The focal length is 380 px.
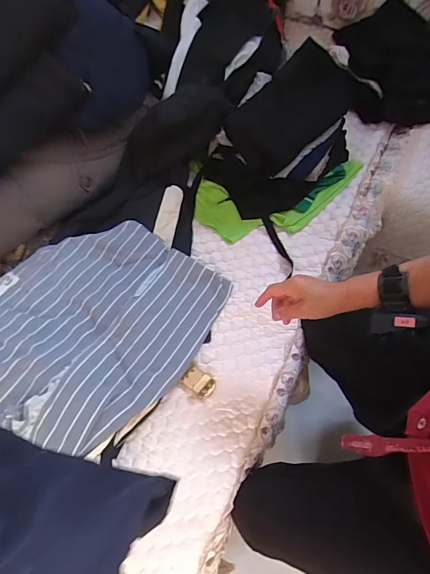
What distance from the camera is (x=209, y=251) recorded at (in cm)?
79.6

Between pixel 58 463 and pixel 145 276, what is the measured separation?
0.41 metres

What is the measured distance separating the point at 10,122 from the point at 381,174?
2.410ft

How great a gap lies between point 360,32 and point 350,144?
27.4 centimetres

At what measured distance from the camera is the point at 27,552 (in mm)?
256

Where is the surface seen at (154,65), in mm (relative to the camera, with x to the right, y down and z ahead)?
(-133, -480, 858)

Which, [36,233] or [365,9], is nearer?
[36,233]

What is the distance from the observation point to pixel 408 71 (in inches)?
33.46

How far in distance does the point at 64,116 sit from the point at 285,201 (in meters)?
0.45

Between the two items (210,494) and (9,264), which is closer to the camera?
(210,494)

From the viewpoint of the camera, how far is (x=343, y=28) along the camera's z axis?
948 mm

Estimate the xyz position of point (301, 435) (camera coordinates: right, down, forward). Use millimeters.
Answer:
(225, 387, 955)

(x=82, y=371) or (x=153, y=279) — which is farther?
(x=153, y=279)

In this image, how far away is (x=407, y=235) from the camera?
0.84 m

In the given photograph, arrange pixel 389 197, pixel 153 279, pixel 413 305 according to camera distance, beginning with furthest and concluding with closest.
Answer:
1. pixel 389 197
2. pixel 153 279
3. pixel 413 305

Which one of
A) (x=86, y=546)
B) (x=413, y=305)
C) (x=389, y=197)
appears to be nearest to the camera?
(x=86, y=546)

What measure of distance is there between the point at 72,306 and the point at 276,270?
0.40m

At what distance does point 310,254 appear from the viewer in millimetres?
769

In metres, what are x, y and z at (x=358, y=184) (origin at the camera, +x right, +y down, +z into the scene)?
(0.314, -0.223, 0.839)

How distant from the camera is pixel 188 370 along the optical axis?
2.199 feet

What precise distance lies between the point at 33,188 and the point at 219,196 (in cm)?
37.1

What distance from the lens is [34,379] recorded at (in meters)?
0.61

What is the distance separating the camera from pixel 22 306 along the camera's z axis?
68.3 centimetres
